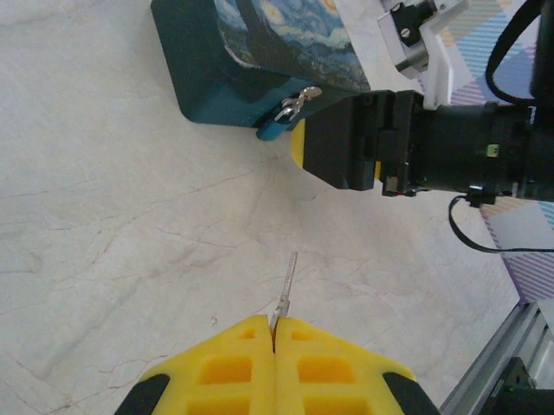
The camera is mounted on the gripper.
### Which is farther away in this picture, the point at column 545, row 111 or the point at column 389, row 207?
the point at column 389, row 207

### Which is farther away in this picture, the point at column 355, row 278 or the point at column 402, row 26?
the point at column 355, row 278

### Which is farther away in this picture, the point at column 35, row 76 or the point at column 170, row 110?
the point at column 170, row 110

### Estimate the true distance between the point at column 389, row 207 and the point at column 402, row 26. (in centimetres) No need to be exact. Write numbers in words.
twenty-four centimetres

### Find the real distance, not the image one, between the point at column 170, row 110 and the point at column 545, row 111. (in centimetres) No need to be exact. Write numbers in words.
twenty-four centimetres

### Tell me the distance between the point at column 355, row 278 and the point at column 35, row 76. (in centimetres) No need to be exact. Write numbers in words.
thirty centimetres

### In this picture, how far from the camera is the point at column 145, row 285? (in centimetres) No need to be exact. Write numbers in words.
twenty centimetres

